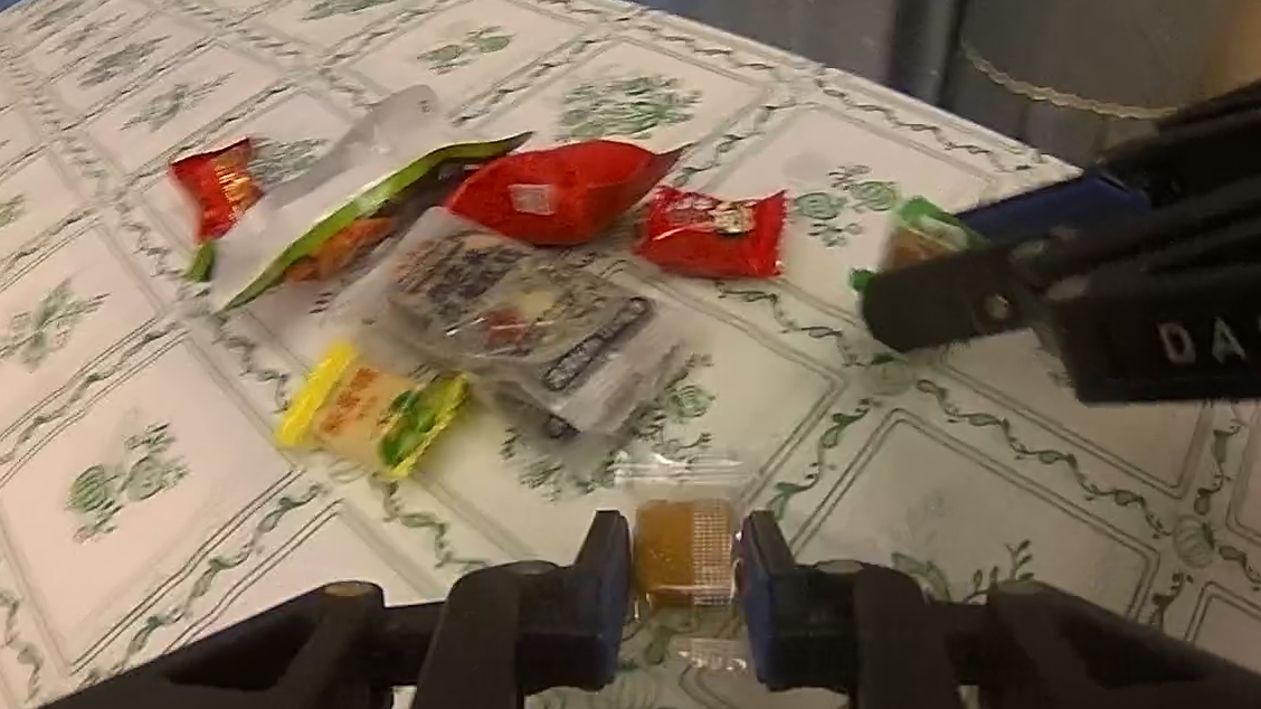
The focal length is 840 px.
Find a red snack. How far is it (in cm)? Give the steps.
Pixel: (690, 234)
Endpoints: (640, 229), (780, 236)
Apparent size = √((780 - 640)² + (236 - 229)²) = 140 px
Real size ≈ 3.7 cm
Depth = focal length × real size / apparent size = 840 × 3.7 / 140 = 22.2 cm
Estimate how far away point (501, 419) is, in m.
0.20
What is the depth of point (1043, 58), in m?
1.02
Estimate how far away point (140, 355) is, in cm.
21.1
